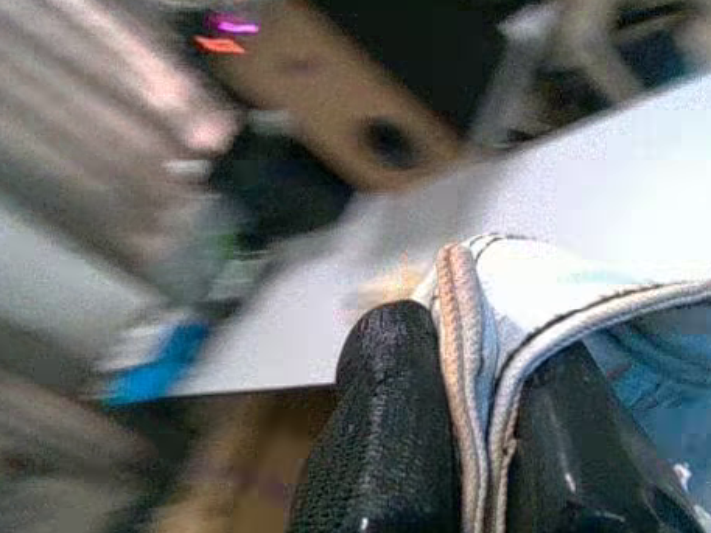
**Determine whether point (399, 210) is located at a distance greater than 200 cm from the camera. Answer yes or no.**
no

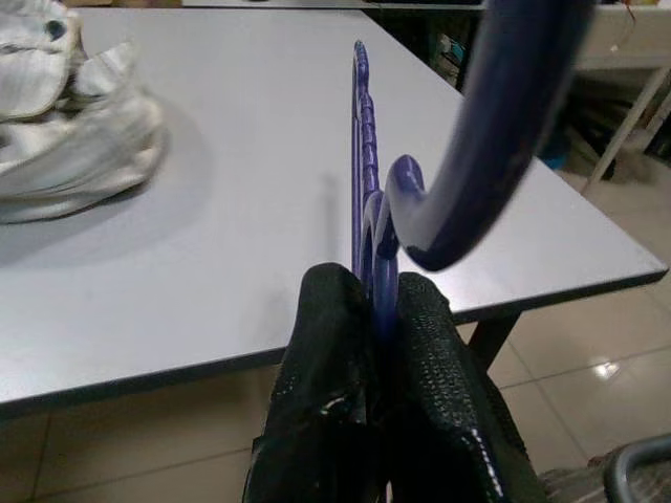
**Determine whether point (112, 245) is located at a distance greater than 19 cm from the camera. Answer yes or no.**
yes

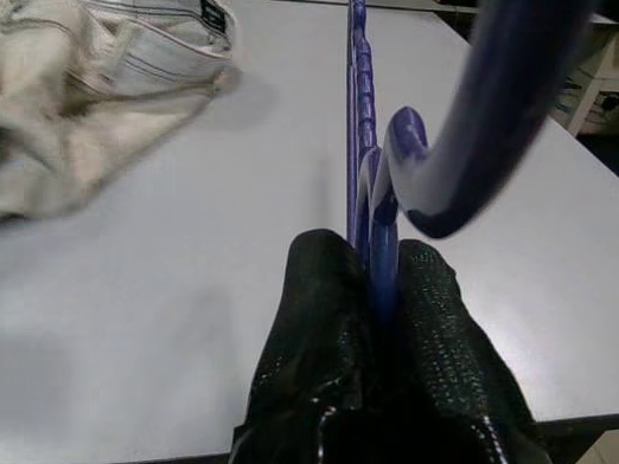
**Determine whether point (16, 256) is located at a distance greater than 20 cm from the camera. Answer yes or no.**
yes

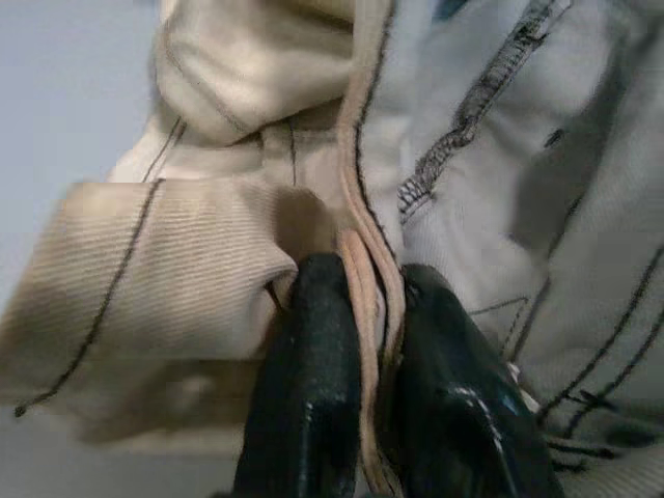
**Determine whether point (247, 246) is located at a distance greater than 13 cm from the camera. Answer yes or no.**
no

